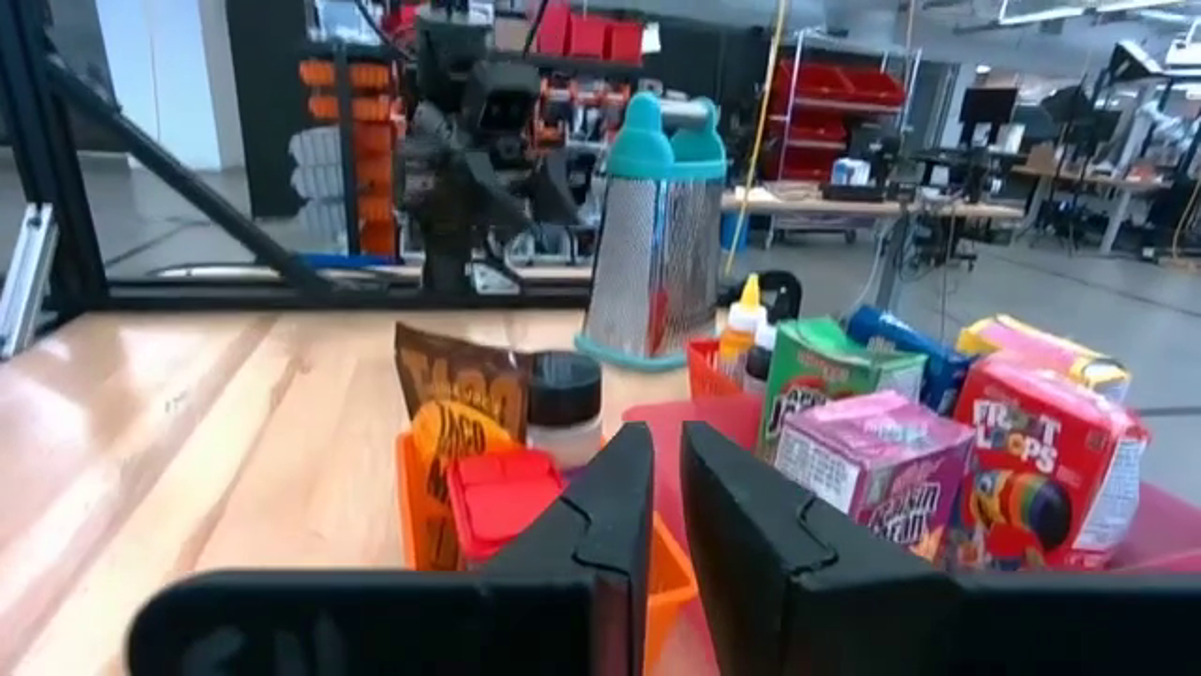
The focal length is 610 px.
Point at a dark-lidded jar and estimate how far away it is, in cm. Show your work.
Pixel: (562, 391)
Endpoints: (528, 412), (599, 412)
Apparent size = 599 − 528 = 71 px
Actual size ≈ 3.4 cm
Depth = focal length × actual size / apparent size = 610 × 3.4 / 71 = 29.2 cm
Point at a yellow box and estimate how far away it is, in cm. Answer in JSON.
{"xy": [1029, 350], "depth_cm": 32.5}
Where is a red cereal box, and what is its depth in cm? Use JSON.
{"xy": [1038, 470], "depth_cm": 28.2}
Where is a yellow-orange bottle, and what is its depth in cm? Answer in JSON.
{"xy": [747, 323], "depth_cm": 45.0}
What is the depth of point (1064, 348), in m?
0.32
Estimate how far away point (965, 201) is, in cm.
263.7
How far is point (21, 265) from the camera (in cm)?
54.3
